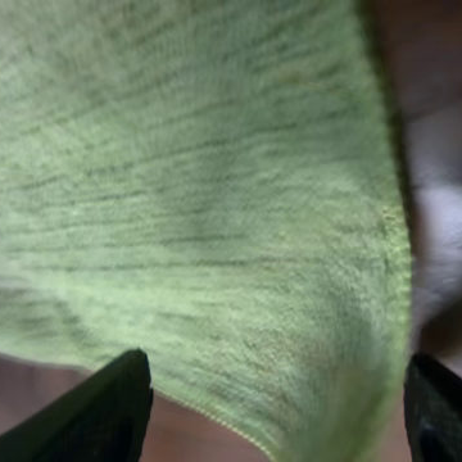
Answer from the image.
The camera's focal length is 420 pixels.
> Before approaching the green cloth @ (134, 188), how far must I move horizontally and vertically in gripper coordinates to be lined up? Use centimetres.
It's 3.7 centimetres to the left and 3.6 centimetres up in the gripper's frame.
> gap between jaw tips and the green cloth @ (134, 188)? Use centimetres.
Close to 6.0 centimetres.
